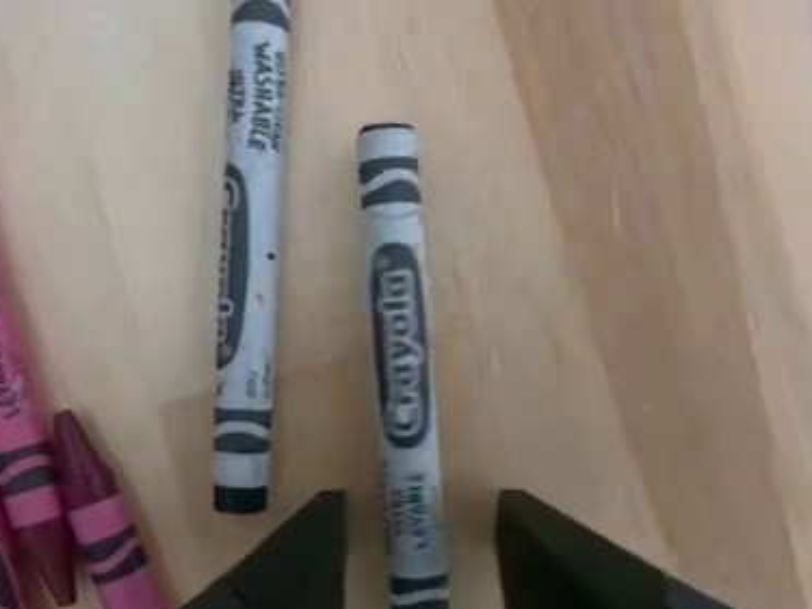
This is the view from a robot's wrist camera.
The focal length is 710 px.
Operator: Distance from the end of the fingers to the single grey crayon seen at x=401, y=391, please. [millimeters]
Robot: 21 mm
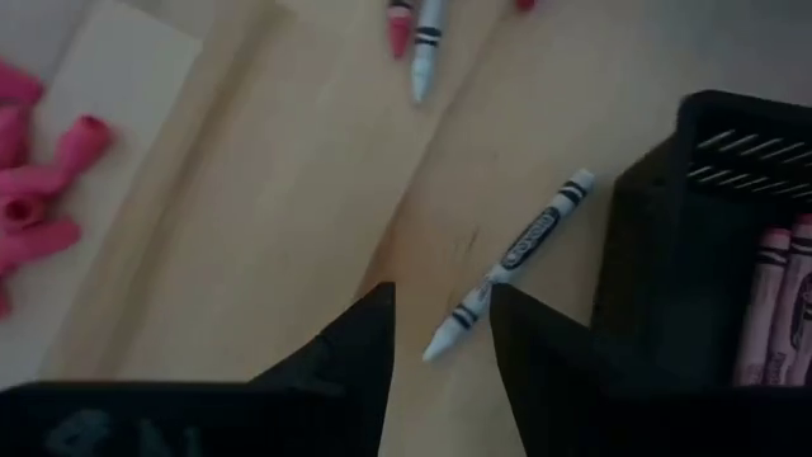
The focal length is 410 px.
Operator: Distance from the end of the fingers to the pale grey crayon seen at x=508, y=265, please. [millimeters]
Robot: 50 mm
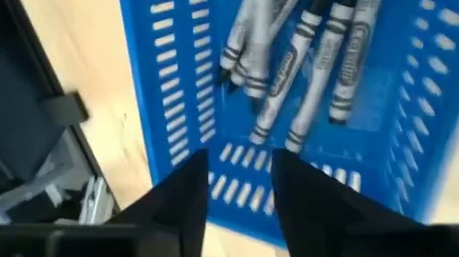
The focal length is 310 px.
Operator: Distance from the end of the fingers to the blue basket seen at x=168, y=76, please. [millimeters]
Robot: 56 mm
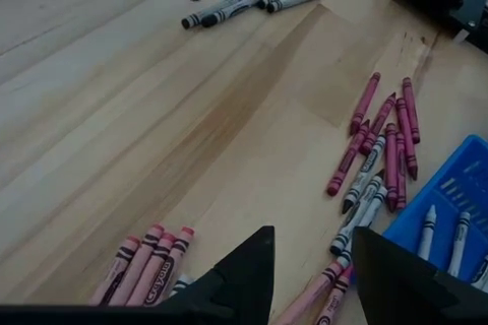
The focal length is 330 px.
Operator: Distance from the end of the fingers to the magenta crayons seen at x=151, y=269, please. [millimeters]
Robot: 122 mm
